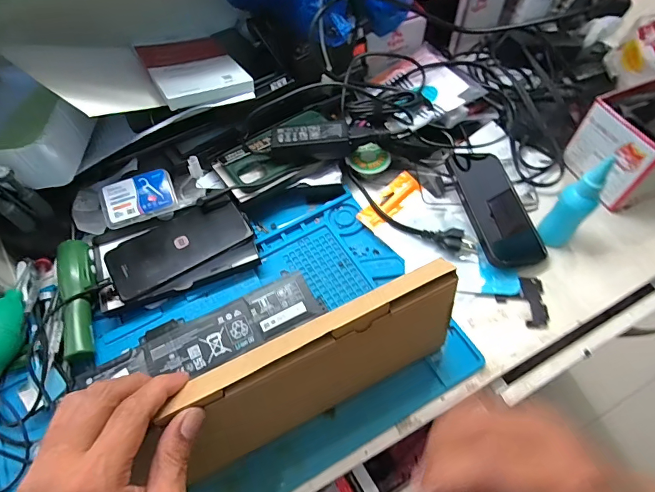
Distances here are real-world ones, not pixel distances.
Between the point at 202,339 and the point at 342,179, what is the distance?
25.8cm

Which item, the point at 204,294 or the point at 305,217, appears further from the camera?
the point at 305,217

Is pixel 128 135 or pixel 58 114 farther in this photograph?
pixel 128 135

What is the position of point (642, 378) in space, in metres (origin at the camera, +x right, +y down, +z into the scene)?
(0.936, 0.396, 1.236)

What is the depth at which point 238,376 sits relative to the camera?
28.1cm

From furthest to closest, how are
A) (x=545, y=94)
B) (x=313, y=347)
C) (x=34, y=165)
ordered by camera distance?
(x=545, y=94), (x=34, y=165), (x=313, y=347)

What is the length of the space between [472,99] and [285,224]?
289 mm

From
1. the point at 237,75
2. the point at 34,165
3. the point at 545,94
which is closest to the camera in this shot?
the point at 34,165

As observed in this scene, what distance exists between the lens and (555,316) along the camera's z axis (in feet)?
1.402

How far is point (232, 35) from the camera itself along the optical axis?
612 millimetres

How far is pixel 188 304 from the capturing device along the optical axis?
439 millimetres

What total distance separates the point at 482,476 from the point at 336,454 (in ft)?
0.577

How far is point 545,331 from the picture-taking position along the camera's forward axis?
0.420 m

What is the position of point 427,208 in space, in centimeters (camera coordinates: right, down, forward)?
(11.7, -4.4, 48.4)

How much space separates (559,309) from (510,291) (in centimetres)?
5.1

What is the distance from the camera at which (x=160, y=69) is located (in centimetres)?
48.8

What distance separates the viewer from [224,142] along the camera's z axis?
54.0 centimetres

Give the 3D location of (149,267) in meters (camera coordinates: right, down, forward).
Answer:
(-0.195, 0.023, 0.431)

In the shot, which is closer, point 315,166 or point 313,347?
point 313,347

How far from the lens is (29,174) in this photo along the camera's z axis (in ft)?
1.324

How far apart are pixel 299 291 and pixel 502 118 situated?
0.348 metres

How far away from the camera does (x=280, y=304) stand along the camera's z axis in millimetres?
432

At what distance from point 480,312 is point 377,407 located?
15.0 cm
